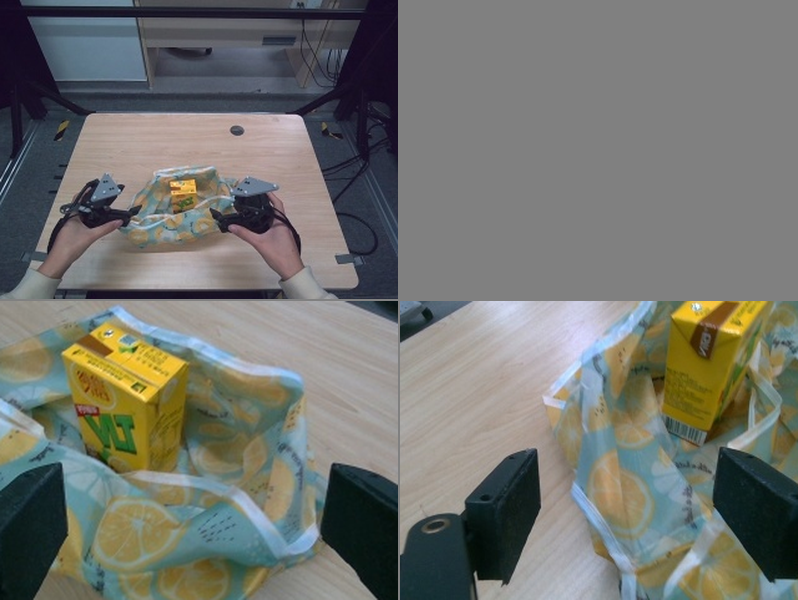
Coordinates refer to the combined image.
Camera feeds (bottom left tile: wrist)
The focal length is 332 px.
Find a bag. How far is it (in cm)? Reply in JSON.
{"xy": [149, 533], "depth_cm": 17.0}
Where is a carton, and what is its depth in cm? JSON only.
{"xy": [126, 391], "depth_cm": 17.4}
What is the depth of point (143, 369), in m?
0.180
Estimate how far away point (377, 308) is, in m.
1.511
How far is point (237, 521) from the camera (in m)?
0.154
